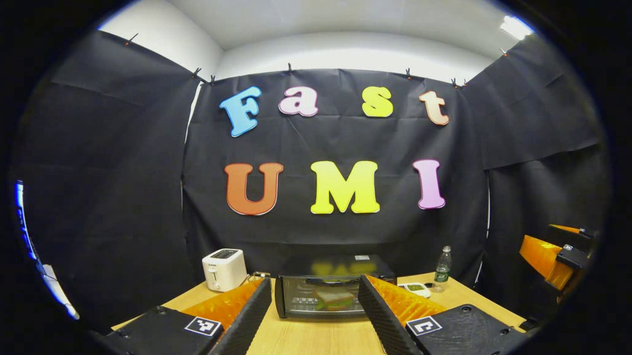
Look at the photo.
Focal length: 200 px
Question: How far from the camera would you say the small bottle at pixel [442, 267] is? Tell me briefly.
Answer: Depth: 50.4 cm.

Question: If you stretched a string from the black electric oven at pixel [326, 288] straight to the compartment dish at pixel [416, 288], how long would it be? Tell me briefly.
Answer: Estimated: 36.6 cm.

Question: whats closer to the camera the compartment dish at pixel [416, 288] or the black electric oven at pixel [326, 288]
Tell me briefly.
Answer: The black electric oven, by the look of it.

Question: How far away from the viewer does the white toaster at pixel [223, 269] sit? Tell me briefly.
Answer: Somewhere near 57.1 cm.

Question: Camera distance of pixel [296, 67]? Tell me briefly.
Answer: Close to 109.8 cm.

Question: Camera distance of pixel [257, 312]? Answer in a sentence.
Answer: Its depth is about 9.2 cm.

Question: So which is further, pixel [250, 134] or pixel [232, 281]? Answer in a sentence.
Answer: That would be pixel [250, 134].

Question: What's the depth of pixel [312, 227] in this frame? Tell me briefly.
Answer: 89.5 cm or so.

